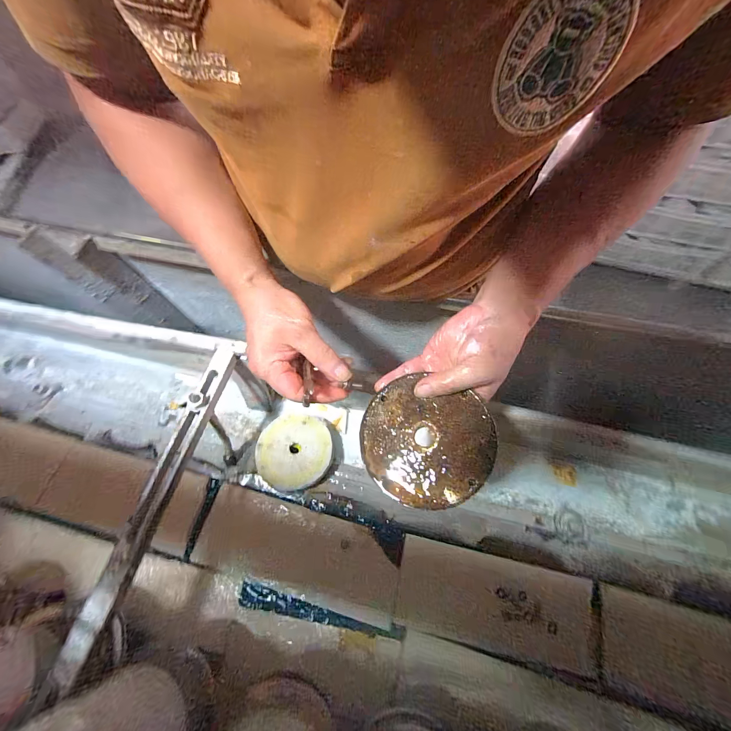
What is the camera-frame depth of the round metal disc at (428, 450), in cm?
29.6
